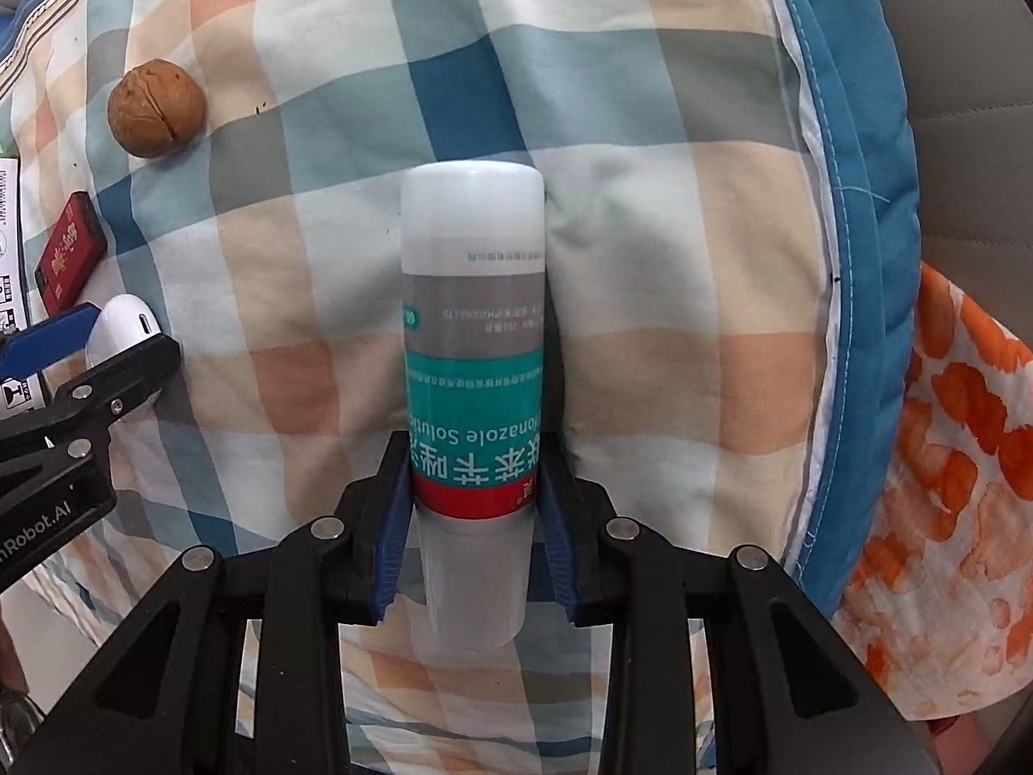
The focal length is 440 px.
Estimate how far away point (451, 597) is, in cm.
9.9
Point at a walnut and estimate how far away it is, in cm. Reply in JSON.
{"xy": [155, 112], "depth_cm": 9.6}
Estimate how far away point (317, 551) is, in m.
0.067
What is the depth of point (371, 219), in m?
0.109
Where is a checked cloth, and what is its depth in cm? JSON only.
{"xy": [655, 64], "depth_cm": 7.7}
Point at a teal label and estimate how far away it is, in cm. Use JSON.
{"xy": [474, 349], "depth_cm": 8.6}
